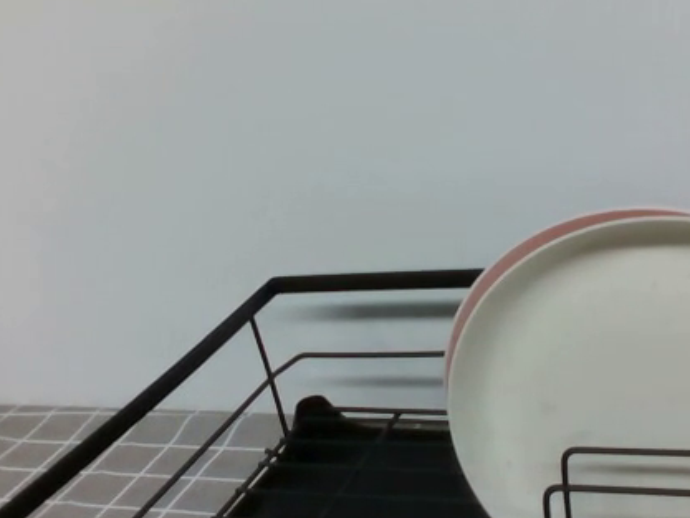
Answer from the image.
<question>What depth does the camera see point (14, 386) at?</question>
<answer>About 0.855 m.</answer>
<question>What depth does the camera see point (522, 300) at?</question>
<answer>About 0.438 m.</answer>
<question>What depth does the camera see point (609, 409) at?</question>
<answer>About 0.437 m.</answer>
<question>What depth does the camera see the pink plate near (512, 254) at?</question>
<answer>About 0.443 m.</answer>
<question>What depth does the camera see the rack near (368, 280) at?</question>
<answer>About 0.638 m.</answer>
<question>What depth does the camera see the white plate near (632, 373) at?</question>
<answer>About 0.429 m.</answer>
